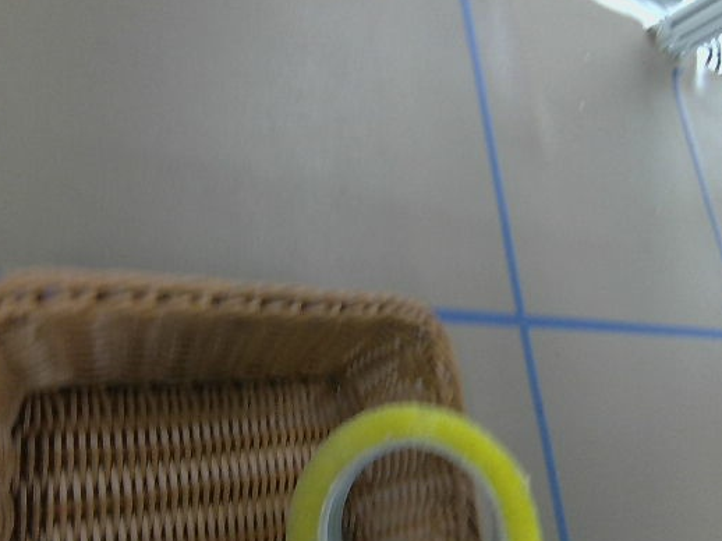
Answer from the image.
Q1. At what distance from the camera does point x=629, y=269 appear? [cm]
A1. 68.5 cm

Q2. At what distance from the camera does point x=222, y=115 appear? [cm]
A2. 43.6 cm

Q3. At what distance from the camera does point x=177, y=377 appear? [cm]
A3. 33.1 cm

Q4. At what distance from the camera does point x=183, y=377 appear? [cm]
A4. 33.3 cm

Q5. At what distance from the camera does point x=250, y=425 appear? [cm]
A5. 34.9 cm

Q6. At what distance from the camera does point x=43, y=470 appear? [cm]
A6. 28.4 cm

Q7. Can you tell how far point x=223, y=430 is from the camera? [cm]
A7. 34.0 cm

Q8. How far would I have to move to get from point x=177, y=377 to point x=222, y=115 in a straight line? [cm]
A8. 19.2 cm

